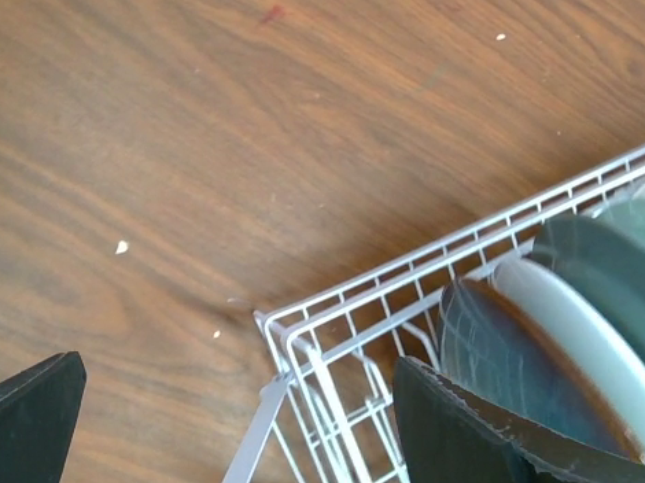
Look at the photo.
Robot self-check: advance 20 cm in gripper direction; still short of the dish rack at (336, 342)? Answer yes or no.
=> No
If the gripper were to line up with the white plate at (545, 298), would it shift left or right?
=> Right
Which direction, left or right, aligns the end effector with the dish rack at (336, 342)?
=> Right
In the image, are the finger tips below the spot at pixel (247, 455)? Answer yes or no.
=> No
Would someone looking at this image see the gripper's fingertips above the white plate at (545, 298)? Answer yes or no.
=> No
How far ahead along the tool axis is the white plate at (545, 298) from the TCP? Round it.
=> 8 cm
